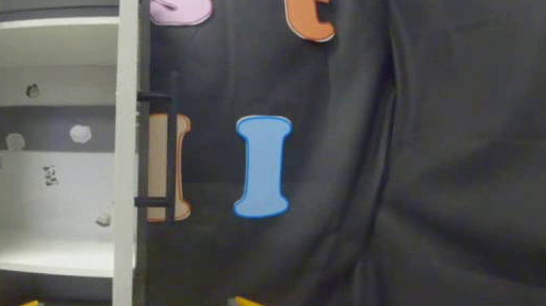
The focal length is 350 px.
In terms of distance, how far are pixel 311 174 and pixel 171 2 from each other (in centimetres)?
66.8

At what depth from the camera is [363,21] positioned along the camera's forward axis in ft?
3.27

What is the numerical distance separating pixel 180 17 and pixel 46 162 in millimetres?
572

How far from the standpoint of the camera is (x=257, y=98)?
91.5 cm

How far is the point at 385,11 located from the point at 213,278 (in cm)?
109.5

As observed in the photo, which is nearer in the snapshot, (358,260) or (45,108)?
(45,108)

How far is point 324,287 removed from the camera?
3.273 ft

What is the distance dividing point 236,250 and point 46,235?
1.660 feet

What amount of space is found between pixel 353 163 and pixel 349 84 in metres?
0.25

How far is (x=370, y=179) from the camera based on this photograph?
1.00 m

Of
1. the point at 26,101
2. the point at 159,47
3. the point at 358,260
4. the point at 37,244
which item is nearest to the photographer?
the point at 37,244

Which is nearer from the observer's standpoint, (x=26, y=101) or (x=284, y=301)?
(x=26, y=101)

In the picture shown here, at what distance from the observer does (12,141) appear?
61.9cm

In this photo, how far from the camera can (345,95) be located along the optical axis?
0.97 metres

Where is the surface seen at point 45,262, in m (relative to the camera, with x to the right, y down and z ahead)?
(-0.321, 0.190, 0.392)

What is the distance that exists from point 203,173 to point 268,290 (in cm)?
44.3

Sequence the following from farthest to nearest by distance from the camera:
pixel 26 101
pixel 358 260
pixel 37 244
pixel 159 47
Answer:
pixel 358 260
pixel 159 47
pixel 26 101
pixel 37 244

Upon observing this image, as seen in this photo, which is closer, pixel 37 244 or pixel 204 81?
pixel 37 244

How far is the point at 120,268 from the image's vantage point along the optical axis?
0.24 metres

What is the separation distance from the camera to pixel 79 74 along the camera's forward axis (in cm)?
68.6

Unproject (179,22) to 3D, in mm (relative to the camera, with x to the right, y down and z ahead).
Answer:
(-229, -410, 852)

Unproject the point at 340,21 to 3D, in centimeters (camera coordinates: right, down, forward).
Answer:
(24.3, -44.8, 99.0)

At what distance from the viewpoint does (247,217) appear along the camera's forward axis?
0.91 meters
